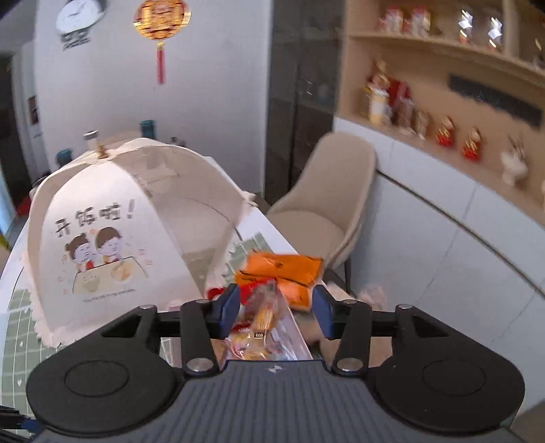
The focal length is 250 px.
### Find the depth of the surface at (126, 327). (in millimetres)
~74 millimetres

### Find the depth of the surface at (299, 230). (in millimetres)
~1254 millimetres

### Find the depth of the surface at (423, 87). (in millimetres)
~962 millimetres

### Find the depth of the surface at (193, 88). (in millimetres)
~1606 millimetres

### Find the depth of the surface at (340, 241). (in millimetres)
~1162 millimetres

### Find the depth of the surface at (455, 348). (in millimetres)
~52 millimetres

